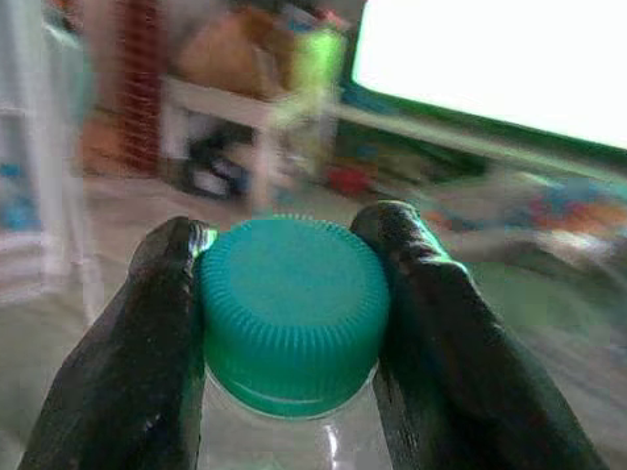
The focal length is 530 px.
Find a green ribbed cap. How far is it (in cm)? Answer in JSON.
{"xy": [294, 286], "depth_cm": 8.1}
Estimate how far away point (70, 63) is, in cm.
103.5
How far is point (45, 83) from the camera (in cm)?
84.2
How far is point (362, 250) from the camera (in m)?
0.089
